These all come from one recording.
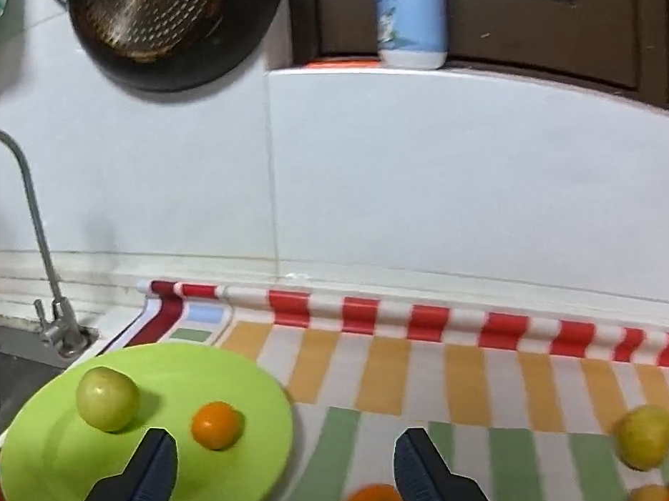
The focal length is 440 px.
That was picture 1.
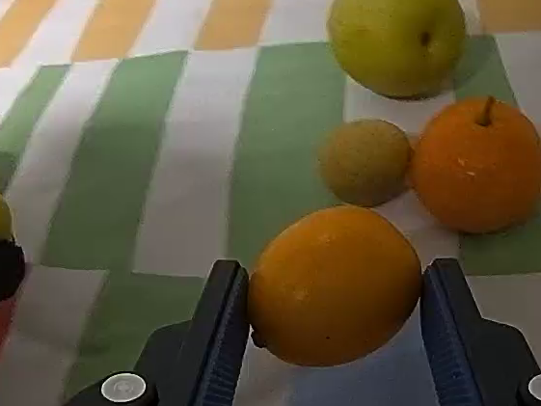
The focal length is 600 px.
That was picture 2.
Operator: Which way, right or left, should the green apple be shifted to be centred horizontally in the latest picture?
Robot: left
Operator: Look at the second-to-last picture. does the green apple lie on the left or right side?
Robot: left
